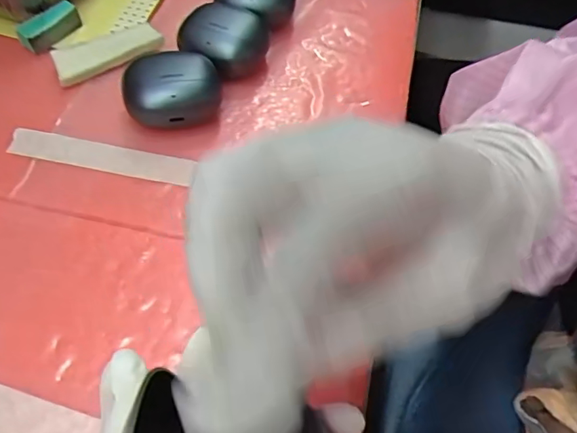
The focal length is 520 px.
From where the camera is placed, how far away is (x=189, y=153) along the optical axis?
30.6cm

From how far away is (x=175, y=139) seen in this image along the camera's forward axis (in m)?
0.305

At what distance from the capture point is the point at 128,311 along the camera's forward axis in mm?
248

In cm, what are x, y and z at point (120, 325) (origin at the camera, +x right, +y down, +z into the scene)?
(-7.9, 5.1, 24.4)

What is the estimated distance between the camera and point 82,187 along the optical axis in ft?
0.934

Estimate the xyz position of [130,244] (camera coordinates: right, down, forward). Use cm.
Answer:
(-8.1, 1.4, 26.6)

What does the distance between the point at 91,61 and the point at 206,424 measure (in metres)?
0.278

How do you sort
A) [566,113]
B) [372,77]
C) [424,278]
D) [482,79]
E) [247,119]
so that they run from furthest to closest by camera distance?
[372,77]
[247,119]
[482,79]
[566,113]
[424,278]

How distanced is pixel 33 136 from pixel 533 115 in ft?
0.864

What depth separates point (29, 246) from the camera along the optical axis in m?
0.262

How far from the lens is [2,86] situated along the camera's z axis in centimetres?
32.2

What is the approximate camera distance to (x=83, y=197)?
0.923 feet

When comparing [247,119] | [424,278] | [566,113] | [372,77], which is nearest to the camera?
[424,278]

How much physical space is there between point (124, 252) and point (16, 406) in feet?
0.270

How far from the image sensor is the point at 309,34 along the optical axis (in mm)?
378

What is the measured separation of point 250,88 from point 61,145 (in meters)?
0.120

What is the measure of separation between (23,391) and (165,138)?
15.2cm

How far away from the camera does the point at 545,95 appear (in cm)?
21.0

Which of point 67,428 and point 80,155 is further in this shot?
point 80,155

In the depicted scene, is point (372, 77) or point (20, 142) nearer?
point (20, 142)

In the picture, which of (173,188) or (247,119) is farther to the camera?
(247,119)

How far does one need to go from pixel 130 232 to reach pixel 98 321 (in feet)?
0.161

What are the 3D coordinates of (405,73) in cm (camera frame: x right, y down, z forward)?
(8.3, -10.1, 36.7)
